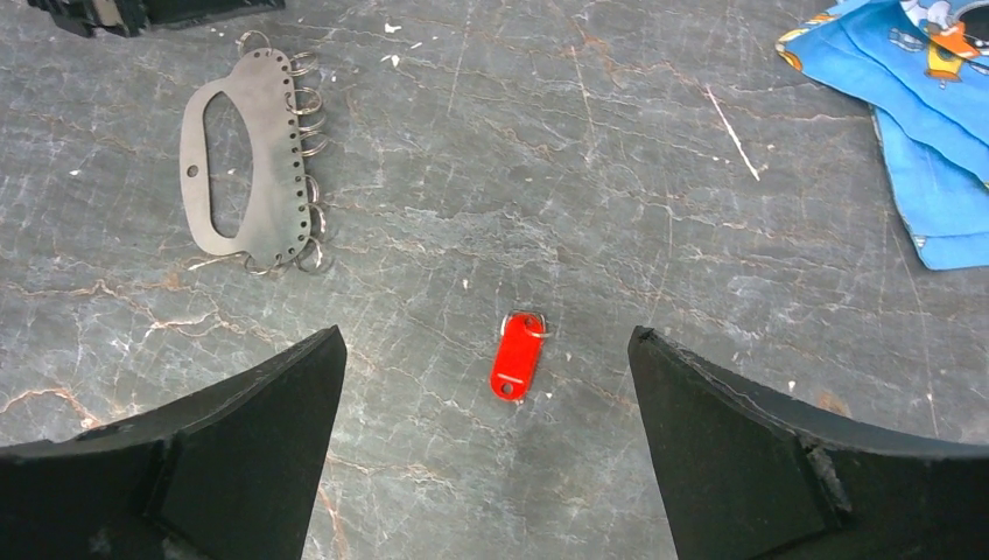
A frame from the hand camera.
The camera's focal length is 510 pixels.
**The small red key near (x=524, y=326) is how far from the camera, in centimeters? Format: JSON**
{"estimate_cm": 28.4}

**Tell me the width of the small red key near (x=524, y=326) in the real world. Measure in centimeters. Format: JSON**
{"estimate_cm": 2.2}

